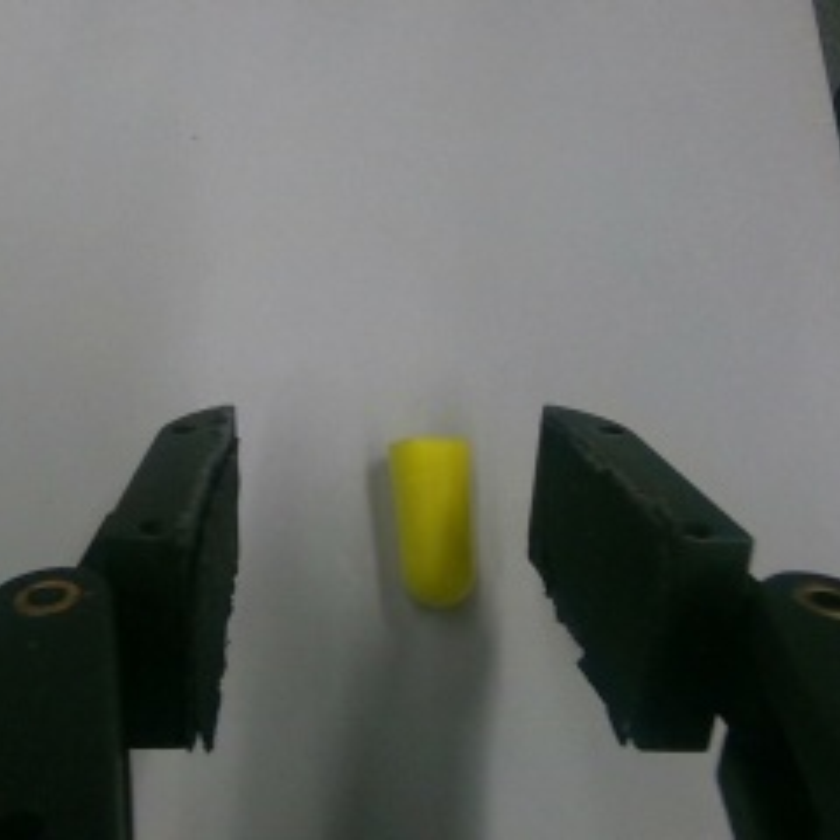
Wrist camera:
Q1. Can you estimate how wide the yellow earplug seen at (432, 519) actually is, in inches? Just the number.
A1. 0.4

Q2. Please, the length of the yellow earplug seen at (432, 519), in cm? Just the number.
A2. 2.5

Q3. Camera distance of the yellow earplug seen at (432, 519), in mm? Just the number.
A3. 114

